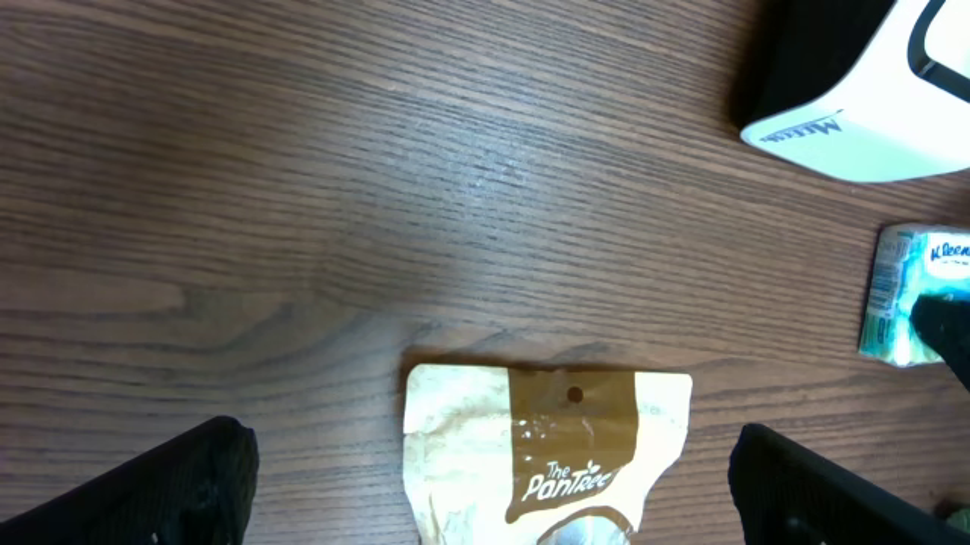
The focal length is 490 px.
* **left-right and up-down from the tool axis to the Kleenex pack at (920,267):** 23 cm to the right, then 4 cm down.
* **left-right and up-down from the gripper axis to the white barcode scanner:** 14 cm to the right, then 5 cm up.
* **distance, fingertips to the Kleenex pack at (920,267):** 29 cm.
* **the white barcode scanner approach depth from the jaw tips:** 11 cm.
